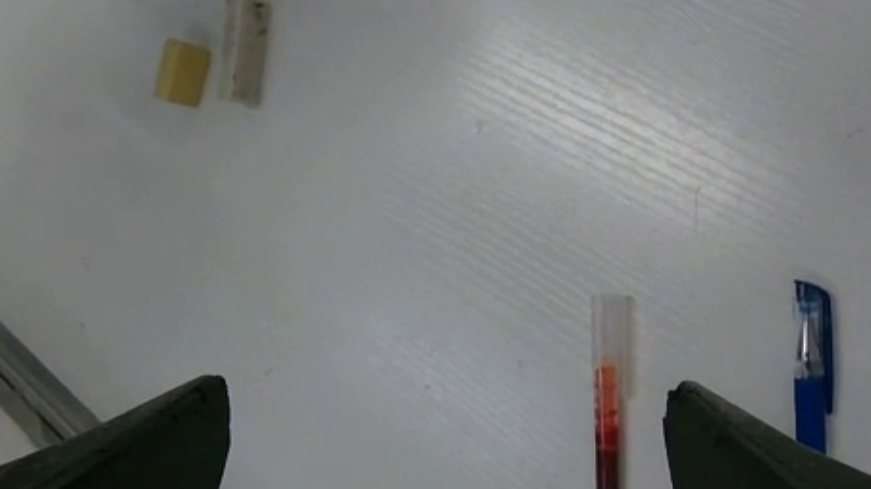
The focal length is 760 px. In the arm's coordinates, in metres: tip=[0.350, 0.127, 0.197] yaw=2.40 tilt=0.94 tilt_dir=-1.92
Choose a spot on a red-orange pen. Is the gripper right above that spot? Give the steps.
Red-orange pen: at (607, 459)
Going straight down, the gripper lands at: (666, 335)
Offset right in the image ≈ -0.023 m
Offset up in the image ≈ -0.052 m
Image right, in the arm's axes = (cos(yaw), sin(yaw)) = (cos(2.40), sin(2.40)) = (-0.737, 0.675)
Image up, in the arm's axes = (-sin(yaw), cos(yaw)) = (-0.675, -0.737)
Move = offset right · image right + offset up · image up = -0.023 · (-0.737, 0.675) + (-0.052) · (-0.675, -0.737) = (0.052, 0.023) m
Target = tip + move = (0.350, 0.127) + (0.052, 0.023) = (0.402, 0.150) m
Length of the move = √(0.052² + 0.023²) = 0.057 m
Lined up (within 0.02 m)? 0.057 ≥ 0.02, so no
